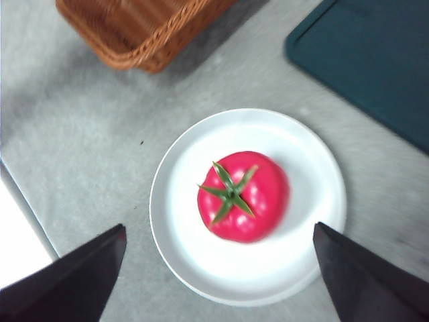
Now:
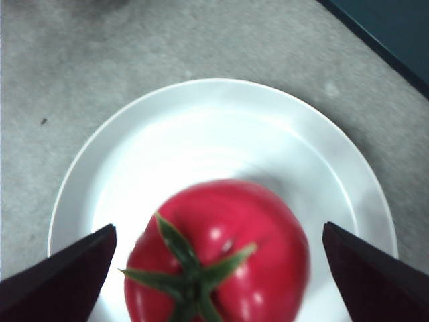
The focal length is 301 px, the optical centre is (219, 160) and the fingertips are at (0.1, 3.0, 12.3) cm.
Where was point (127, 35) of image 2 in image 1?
[188, 93]
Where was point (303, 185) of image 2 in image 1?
[292, 162]
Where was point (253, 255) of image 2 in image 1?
[256, 172]
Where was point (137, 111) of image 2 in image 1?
[196, 129]
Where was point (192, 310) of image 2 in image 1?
[230, 202]
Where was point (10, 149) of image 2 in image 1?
[122, 159]
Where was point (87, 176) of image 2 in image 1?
[169, 167]
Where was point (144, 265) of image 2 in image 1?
[209, 187]
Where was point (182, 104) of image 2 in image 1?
[221, 124]
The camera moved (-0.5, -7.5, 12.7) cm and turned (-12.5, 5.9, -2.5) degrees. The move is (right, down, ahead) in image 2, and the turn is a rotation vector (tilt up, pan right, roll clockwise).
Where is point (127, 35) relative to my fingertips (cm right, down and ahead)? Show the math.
Match in image 1: (188, 93)
Lens distortion: small
Without the rotation = (188, 93) rotated by (12.5, -5.9, 2.5) degrees = (157, 15)
Parallax in x = 157 − 127 = 30 px
Pixels from centre = 157 − 219 = -62 px
Depth = (focal length × move right − pixels from centre × move ahead) ÷ parallax = (301 × (-0.5) − (-62) × 12.7) ÷ 30 = (-150.5 − (-787.4)) ÷ 30 = 636.9 ÷ 30 = 21.2 cm
Right of the camera = (x − centre x) × depth ÷ focal length = (127 − 219) × 21.2 ÷ 301 = -6.5 cm
Down from the camera = (y − centre y) × depth ÷ focal length = (35 − 160) × 21.2 ÷ 301 = -8.8 cm
From the fingertips = (right, down, depth) − fingertips = (-6.5, -8.8, 21.2) − (0.1, 3.0, 12.3) = (-6.6, -11.8, 8.9) cm
Between the fingers? no
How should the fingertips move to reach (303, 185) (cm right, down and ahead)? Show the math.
Match in image 1: (292, 162)
Lens distortion: small
Without the rotation = (292, 162) rotated by (12.5, -5.9, 2.5) degrees = (262, 99)
Parallax in y = 99 − 185 = -86 px
Pixels from centre = 99 − 160 = -61 px
Depth = (focal length × move down − pixels from centre × move ahead) ÷ parallax = (301 × (-7.5) − (-61) × 12.7) ÷ (-86) = (-2257.5 − (-774.7)) ÷ (-86) = -1482.8 ÷ (-86) = 17.2 cm
Right of the camera = (x − centre x) × depth ÷ focal length = (303 − 219) × 17.2 ÷ 301 = 4.8 cm
Down from the camera = (y − centre y) × depth ÷ focal length = (185 − 160) × 17.2 ÷ 301 = 1.4 cm
From the fingertips = (right, down, depth) − fingertips = (4.8, 1.4, 17.2) − (0.1, 3.0, 12.3) = (4.7, -1.6, 4.9) cm
Between the fingers? no
